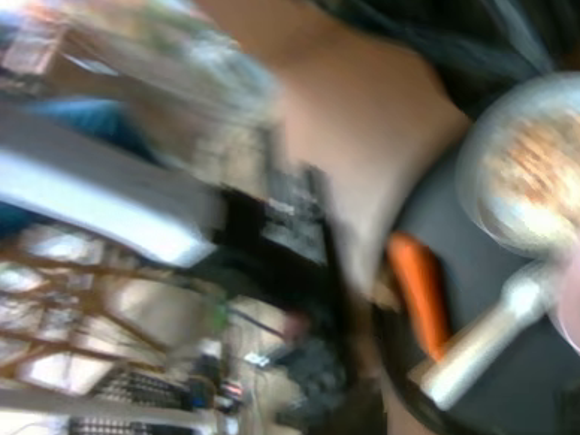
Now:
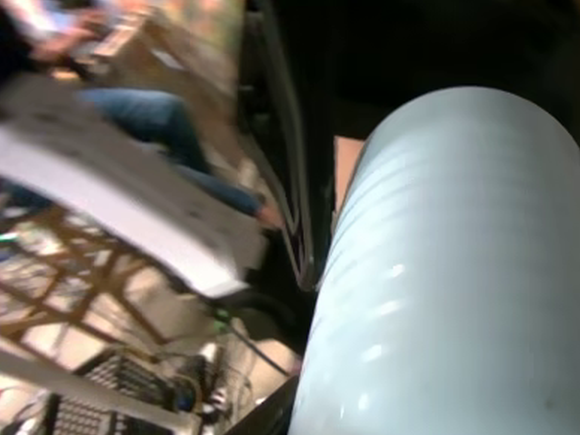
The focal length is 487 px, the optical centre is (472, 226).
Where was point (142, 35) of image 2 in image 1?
[63, 45]
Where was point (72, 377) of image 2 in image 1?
[84, 400]
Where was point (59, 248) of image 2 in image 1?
[40, 282]
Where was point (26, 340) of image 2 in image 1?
[30, 376]
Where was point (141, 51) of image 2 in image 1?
[66, 62]
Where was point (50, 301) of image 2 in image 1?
[45, 335]
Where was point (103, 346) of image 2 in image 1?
[109, 366]
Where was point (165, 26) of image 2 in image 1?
[85, 32]
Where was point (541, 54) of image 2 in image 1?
moved
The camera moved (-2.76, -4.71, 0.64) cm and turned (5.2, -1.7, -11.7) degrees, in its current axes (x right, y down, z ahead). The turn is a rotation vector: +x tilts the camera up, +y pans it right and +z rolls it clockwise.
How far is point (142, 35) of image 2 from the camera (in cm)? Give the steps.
Match in image 1: (63, 45)
Lens distortion: too large to triangulate
Depth ≈ 235.6 cm
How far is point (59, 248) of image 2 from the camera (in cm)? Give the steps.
Match in image 1: (40, 282)
Lens distortion: too large to triangulate
Depth ≈ 191.1 cm
